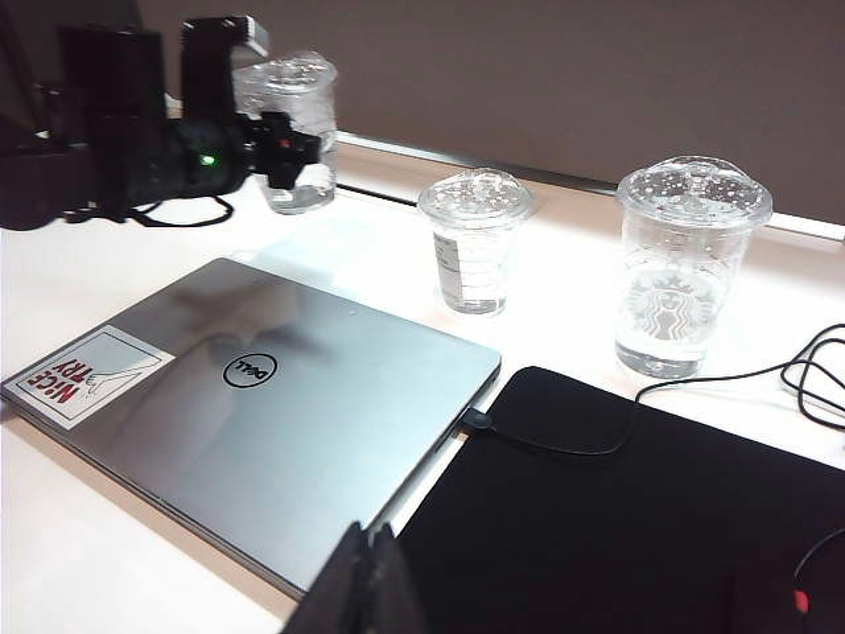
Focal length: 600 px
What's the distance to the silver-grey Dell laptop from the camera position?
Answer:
43.1 cm.
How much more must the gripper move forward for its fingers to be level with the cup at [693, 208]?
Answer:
30.7 cm.
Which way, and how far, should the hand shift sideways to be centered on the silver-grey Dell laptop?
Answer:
Left by 11.4 cm.
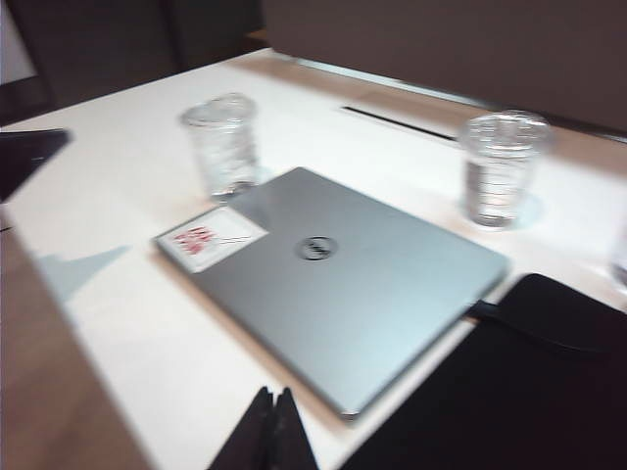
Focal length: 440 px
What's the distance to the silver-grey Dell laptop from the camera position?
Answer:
42.7 cm.
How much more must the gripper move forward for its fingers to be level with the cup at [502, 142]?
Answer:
37.6 cm.
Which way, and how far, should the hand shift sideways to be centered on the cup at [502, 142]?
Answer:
Right by 18.6 cm.
